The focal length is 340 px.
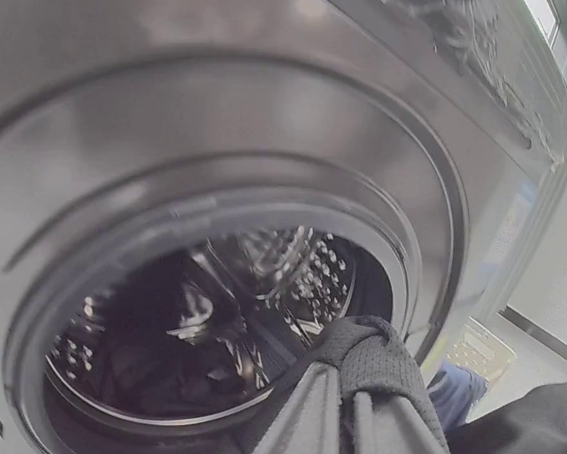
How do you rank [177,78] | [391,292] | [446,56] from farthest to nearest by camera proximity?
1. [391,292]
2. [446,56]
3. [177,78]

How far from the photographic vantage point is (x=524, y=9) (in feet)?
0.61

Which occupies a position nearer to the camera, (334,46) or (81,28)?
(81,28)

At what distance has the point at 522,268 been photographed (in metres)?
1.95

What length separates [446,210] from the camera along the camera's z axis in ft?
0.83

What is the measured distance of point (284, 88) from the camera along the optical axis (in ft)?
0.49

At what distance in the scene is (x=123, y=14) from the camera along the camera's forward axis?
10.4cm

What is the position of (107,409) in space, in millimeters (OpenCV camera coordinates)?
(-171, 176, 290)

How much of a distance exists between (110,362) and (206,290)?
0.19 m

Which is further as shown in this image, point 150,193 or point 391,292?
point 391,292

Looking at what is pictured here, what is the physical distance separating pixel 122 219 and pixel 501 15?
26.7 centimetres

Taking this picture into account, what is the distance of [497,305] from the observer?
204.2cm

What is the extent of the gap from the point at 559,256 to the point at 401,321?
7.349ft

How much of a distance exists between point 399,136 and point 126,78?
155 millimetres

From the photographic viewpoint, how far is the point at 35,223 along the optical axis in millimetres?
133

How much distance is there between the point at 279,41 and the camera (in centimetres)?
13.2

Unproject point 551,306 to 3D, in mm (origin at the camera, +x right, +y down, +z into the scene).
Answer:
(1745, 590, 1779)

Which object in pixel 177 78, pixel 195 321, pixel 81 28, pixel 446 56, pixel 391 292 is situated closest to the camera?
pixel 81 28

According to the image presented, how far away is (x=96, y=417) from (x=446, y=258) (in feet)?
1.17

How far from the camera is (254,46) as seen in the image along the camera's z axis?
12.9 cm

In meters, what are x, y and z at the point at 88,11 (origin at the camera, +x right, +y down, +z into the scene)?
(-0.074, -0.074, 0.098)

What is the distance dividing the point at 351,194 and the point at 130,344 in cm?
43.8

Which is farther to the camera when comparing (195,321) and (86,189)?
(195,321)
